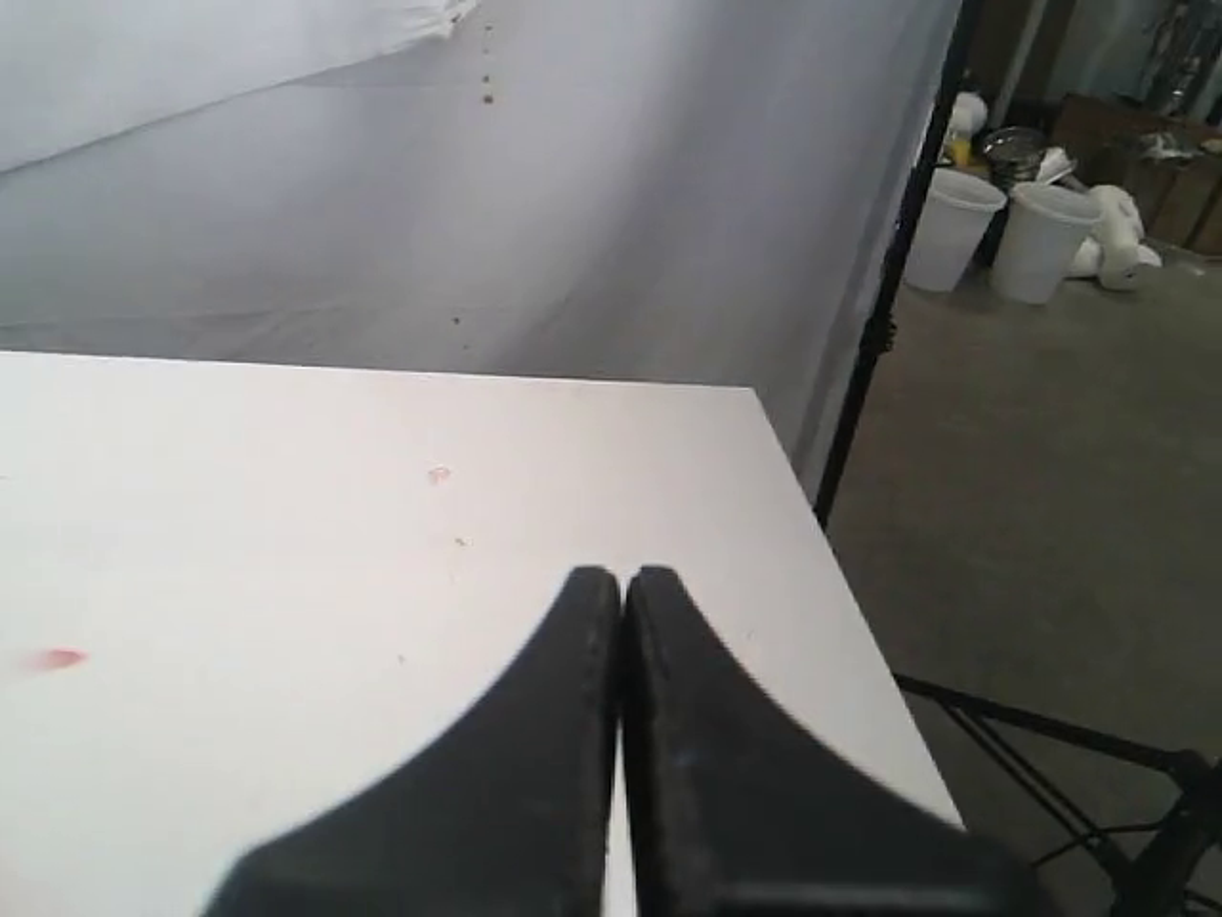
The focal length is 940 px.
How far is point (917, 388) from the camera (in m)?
2.317
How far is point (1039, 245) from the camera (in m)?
2.859
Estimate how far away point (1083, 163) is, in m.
3.572
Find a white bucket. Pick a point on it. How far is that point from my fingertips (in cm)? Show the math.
Where the fingertips would meet: at (621, 685), depth ≈ 12.0 cm
White bucket: at (961, 205), depth ≈ 267.6 cm
Ahead = object depth - fingertip depth = 267.6 - 12.0 = 255.6 cm
Right of the fingertips ≈ 99.4 cm
Down from the fingertips ≈ -64.3 cm
Straight-line distance = sqrt(ahead^2 + right^2 + down^2) = sqrt(255.6^2 + 99.4^2 + (-64.3)^2) = 281.7 cm
